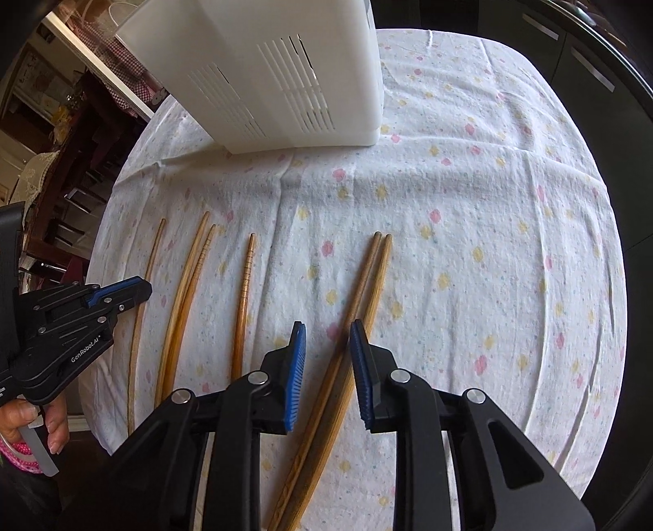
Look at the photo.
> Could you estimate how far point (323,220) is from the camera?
6 in
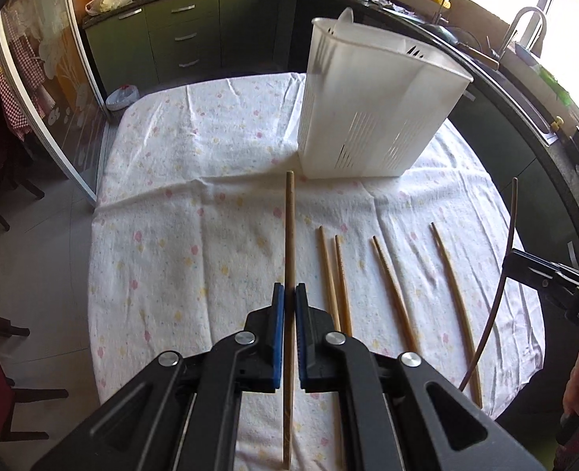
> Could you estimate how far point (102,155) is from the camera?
42 in
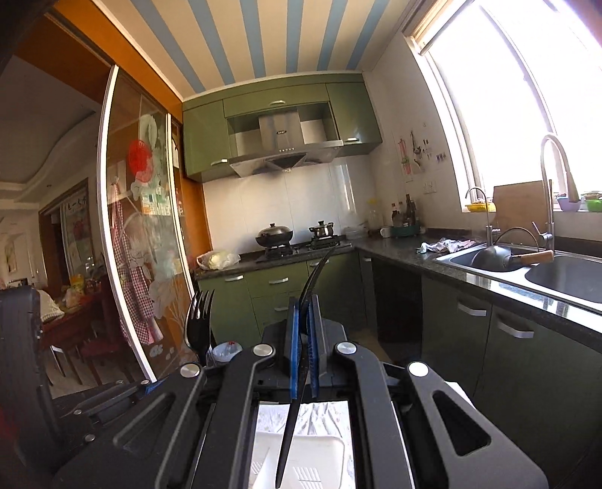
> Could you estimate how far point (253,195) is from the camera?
86 in
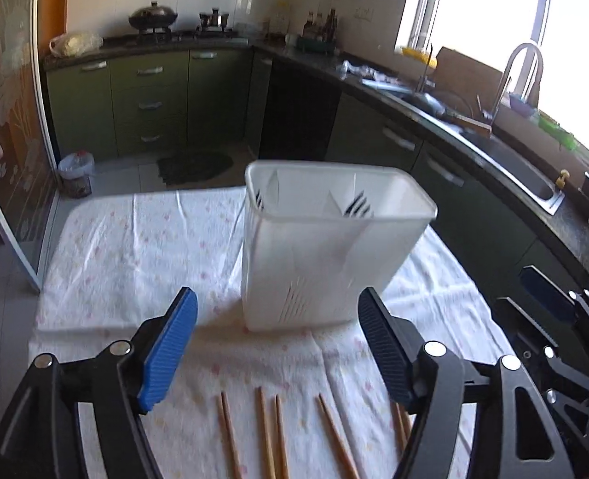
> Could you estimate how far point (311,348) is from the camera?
11 in
